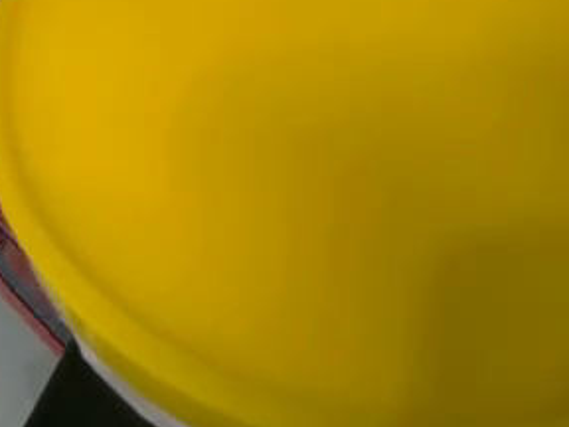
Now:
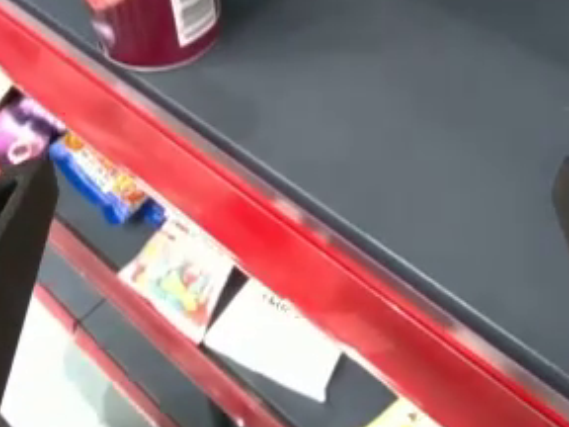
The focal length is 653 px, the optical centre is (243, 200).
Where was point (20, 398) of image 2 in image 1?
out of view
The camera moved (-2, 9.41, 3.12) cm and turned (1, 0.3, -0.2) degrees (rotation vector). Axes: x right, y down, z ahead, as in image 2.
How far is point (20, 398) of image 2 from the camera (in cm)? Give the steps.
Same point in image 1: out of view, so can't triangulate
Estimated depth: about 119.9 cm
